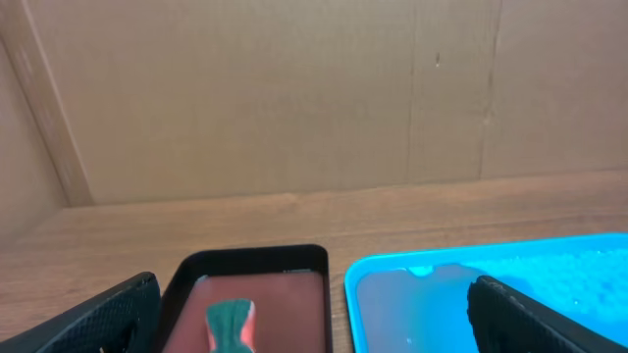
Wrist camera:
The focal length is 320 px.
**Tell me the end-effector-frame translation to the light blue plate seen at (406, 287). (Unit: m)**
Right 0.112 m, down 0.218 m and forward 0.217 m.

